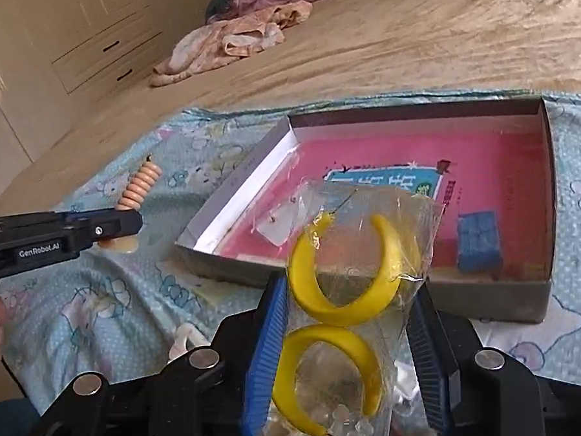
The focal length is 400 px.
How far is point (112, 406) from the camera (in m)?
0.060
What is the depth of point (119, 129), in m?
0.858
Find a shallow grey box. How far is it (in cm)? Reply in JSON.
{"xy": [472, 295], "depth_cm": 21.9}
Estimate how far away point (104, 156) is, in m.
0.733
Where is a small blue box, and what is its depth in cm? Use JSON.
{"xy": [476, 228], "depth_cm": 26.2}
